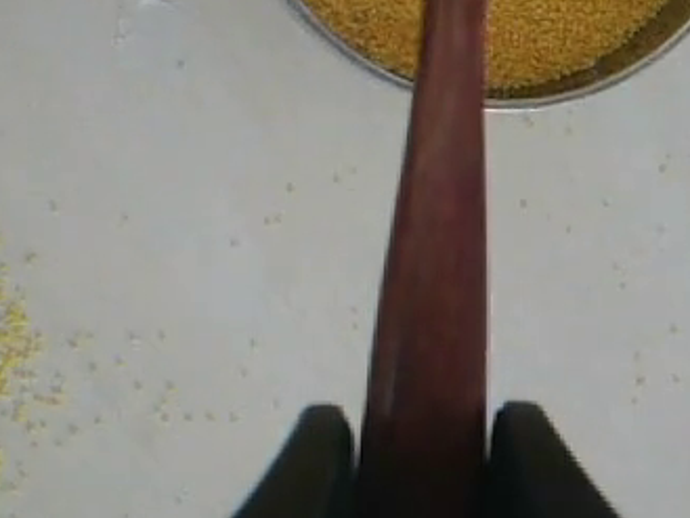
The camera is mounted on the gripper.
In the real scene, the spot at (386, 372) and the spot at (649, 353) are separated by 250 mm, point to point.
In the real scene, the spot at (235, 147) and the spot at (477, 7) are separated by 201 mm, point to point.
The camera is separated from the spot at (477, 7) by 112 mm.
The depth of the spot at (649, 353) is 336 mm.
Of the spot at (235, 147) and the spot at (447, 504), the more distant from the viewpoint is the spot at (235, 147).
